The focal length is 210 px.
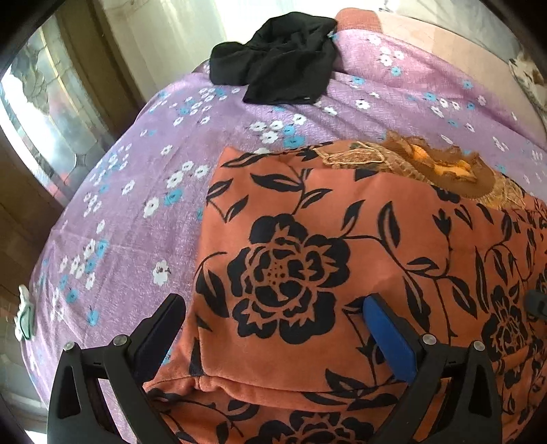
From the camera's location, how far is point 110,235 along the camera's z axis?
0.193 m

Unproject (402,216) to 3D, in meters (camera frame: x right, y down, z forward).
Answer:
(0.087, -0.012, 0.121)

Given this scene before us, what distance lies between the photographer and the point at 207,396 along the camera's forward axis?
92 mm

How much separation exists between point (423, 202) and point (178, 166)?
0.261 m

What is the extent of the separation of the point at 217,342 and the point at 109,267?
0.507 ft

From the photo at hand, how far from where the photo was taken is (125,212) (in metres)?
0.211

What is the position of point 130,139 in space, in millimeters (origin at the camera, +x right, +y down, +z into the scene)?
(-315, -212, 350)

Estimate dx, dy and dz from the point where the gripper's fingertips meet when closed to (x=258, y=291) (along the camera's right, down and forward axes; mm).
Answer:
(-8, -4, -17)

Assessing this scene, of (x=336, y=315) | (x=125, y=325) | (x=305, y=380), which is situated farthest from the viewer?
(x=125, y=325)

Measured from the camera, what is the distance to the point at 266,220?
0.134m

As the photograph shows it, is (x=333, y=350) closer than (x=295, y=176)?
Yes

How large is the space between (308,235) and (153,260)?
0.132m

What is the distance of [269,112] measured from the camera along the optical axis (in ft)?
0.871

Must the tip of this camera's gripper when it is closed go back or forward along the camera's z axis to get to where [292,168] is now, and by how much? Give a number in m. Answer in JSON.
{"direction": "forward", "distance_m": 0.036}

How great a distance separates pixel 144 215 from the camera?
0.650 ft

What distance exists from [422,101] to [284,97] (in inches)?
9.69

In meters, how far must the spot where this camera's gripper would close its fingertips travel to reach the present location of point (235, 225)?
0.048

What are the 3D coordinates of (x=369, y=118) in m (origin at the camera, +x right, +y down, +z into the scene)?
(0.128, -0.156, 0.227)

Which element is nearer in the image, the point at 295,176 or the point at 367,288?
the point at 367,288

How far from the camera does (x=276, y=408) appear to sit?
0.283 feet

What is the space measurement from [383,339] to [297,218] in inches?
3.45

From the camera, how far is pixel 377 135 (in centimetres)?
20.9

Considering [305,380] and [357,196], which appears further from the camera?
[357,196]

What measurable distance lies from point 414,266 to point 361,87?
1.099 feet

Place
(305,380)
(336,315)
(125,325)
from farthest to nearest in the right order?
(125,325) > (336,315) > (305,380)

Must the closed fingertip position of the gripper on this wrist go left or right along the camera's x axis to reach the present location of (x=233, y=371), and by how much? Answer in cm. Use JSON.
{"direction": "left", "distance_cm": 2.0}

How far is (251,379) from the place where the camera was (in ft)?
0.282
